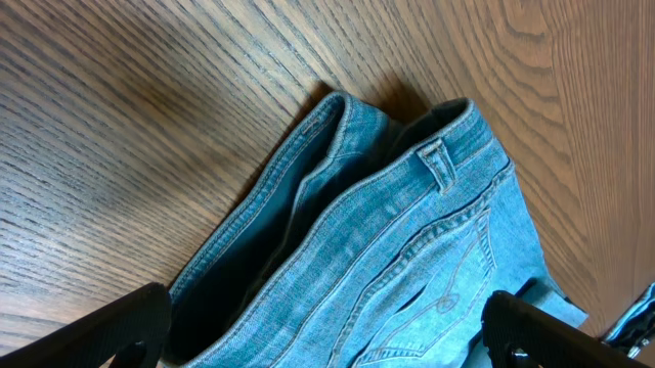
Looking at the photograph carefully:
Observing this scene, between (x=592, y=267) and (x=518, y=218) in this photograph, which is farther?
(x=592, y=267)

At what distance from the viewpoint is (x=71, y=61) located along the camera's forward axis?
113 mm

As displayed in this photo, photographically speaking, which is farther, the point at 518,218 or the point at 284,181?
the point at 518,218

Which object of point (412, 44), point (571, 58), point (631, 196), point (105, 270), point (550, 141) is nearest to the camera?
point (105, 270)

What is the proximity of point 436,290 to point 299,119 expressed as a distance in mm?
180

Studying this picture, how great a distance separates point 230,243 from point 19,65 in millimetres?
106

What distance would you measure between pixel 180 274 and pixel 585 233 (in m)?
0.462

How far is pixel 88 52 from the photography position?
0.376 ft

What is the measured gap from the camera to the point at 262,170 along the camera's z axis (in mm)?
166

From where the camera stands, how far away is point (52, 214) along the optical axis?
0.131m

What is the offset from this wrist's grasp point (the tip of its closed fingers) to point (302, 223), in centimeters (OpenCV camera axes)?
(-1.3, -1.4, 7.7)

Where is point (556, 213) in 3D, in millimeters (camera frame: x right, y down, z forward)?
(237, 29, 343)

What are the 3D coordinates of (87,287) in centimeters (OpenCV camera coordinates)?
(-11.1, 4.7, 15.1)

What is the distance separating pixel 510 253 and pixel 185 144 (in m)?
0.285

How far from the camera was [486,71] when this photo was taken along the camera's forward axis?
206 millimetres

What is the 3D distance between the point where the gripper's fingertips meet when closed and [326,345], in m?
0.118

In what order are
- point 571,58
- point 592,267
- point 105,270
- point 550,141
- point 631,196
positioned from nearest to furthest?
1. point 105,270
2. point 571,58
3. point 550,141
4. point 631,196
5. point 592,267

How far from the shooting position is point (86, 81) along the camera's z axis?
0.386ft

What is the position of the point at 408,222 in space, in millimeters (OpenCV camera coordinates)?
(46, 22, 192)

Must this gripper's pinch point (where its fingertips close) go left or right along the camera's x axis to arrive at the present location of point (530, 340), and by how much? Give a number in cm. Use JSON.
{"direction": "right", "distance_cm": 4.6}

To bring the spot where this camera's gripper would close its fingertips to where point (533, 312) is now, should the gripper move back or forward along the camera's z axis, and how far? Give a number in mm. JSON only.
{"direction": "back", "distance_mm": 19}

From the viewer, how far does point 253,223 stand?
16.9cm

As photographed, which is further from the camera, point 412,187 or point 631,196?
point 631,196

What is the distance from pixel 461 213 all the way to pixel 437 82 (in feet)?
0.259

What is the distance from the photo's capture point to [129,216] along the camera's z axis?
146mm

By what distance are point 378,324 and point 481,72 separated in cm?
17.7

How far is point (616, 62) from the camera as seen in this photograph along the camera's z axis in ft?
0.885
